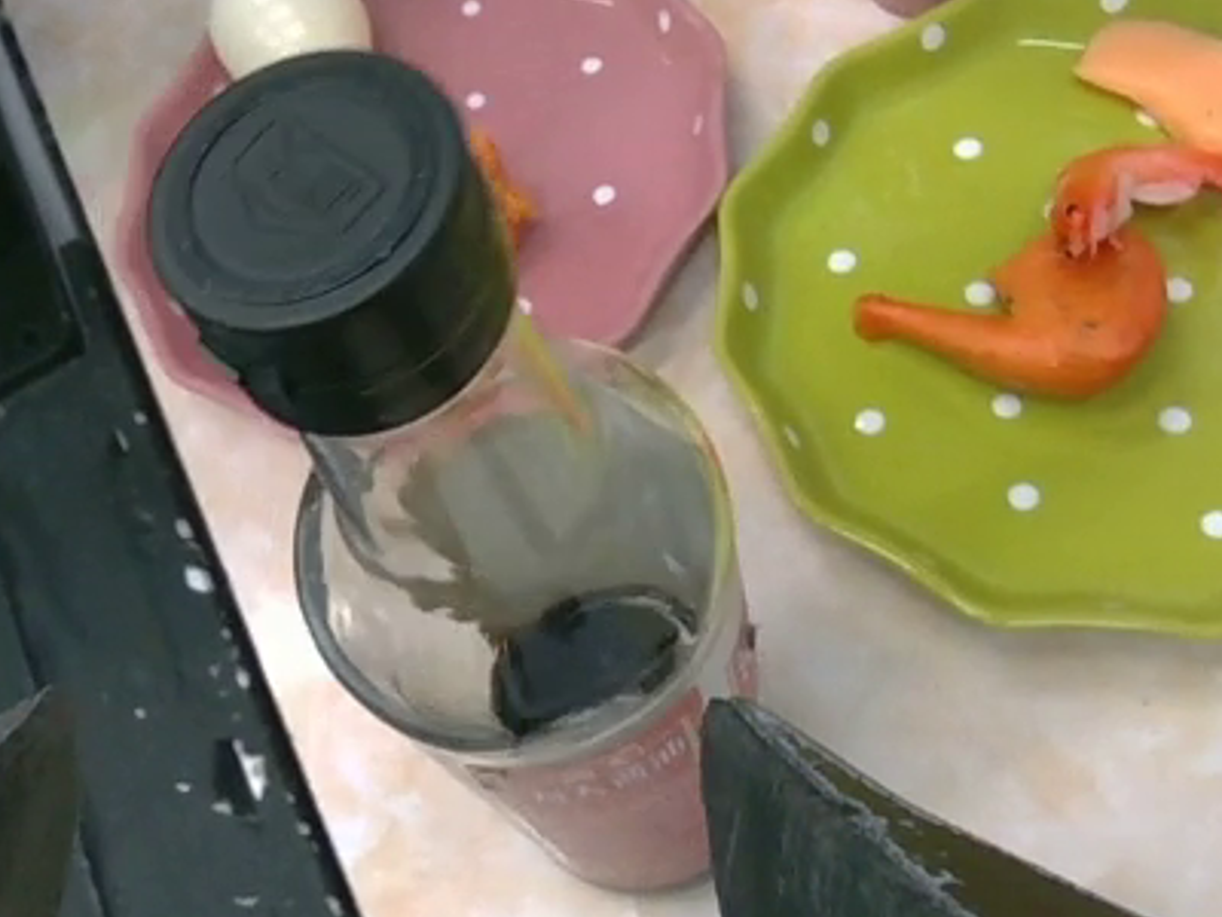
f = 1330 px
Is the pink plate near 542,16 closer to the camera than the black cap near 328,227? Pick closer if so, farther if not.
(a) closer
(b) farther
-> b
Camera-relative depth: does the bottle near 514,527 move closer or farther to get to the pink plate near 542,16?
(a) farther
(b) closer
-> a
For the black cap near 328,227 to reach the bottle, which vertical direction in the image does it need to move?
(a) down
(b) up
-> a
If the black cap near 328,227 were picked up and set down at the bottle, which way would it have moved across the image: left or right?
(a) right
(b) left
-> a
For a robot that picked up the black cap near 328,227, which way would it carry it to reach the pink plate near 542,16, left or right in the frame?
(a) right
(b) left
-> a
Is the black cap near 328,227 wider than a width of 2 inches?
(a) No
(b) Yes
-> a
